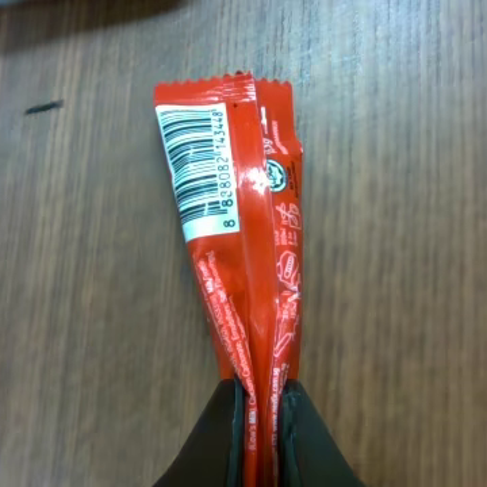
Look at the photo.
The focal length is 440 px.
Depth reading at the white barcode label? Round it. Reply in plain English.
About 10 centimetres.
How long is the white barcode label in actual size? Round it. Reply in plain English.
Around 3 centimetres, longest side.
